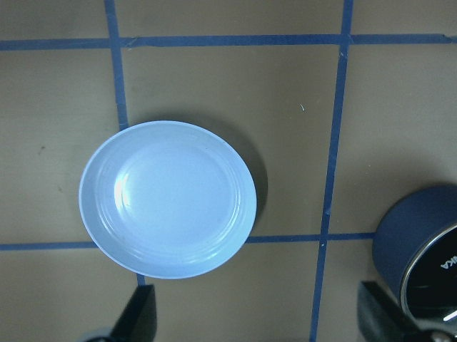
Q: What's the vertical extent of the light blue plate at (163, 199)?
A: It stands 20 millimetres high.
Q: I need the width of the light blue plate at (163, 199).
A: Best guess: 202 millimetres.
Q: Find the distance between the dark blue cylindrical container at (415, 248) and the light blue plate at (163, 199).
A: My estimate is 287 millimetres.
